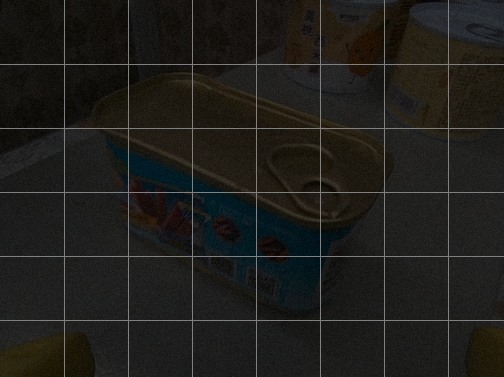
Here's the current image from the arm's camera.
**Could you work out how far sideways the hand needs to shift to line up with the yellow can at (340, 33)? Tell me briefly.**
Close to 43 mm to the right.

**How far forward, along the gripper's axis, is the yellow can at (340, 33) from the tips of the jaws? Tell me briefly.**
204 mm or so.

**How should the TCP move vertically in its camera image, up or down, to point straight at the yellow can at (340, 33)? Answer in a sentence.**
Shift up, then it points at the yellow can at (340, 33).

